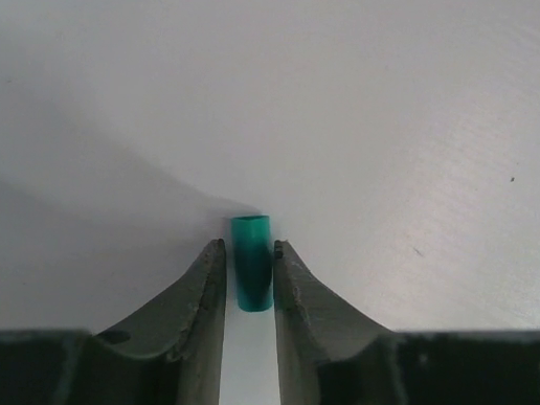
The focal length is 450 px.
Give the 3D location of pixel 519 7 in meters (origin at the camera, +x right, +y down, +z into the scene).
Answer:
(0.083, -0.065, 0.150)

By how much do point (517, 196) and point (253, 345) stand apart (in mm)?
103

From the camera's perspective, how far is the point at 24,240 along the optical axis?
0.487 feet

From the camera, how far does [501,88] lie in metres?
0.152

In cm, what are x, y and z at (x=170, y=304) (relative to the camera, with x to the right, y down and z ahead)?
(-2.1, 2.1, 9.2)

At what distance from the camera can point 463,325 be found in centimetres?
15.8

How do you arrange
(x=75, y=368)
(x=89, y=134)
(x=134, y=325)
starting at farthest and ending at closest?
(x=89, y=134) > (x=134, y=325) > (x=75, y=368)

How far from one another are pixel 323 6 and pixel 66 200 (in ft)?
0.351

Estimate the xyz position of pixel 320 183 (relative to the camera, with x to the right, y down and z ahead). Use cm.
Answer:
(1.7, -0.6, 15.1)

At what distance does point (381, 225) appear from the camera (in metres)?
0.154

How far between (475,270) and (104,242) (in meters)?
0.127

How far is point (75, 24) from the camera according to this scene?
144 millimetres

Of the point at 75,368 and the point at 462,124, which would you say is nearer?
the point at 75,368

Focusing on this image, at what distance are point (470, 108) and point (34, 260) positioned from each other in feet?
0.510

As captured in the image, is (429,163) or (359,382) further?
(429,163)

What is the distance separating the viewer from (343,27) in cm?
14.8

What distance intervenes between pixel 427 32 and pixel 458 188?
5.3cm

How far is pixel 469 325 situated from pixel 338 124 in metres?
0.083

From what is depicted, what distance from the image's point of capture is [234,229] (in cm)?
14.8

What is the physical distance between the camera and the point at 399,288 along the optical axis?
0.156 m

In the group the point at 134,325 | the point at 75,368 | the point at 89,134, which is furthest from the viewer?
the point at 89,134

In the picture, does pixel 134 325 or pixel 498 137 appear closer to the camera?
pixel 134 325

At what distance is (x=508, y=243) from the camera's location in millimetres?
156
